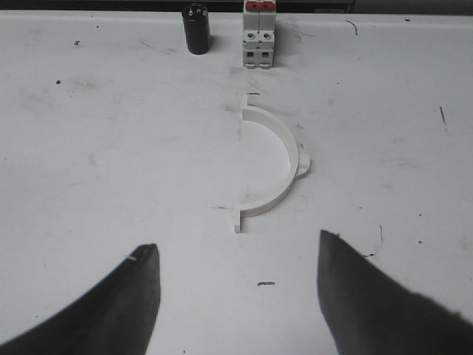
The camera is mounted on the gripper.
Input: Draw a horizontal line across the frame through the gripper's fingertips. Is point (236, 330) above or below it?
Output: Below.
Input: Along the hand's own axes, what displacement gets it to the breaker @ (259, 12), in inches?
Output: 0.8 inches to the right, then 3.5 inches up, then 13.0 inches forward.
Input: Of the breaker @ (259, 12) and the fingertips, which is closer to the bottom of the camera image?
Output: The fingertips.
